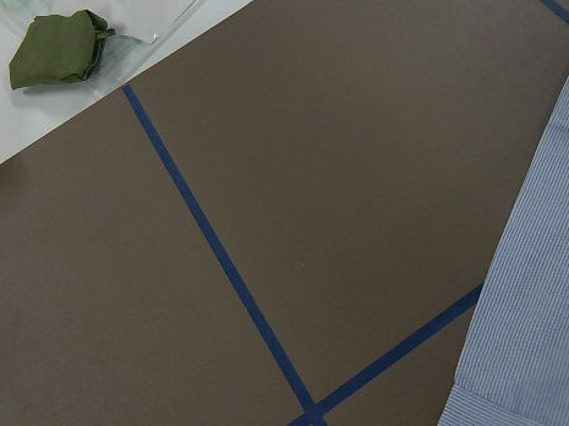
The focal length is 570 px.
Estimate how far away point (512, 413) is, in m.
0.413
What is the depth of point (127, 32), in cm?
80.0
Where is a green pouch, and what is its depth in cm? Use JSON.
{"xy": [56, 52], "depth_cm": 76.0}
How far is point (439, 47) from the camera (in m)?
0.567
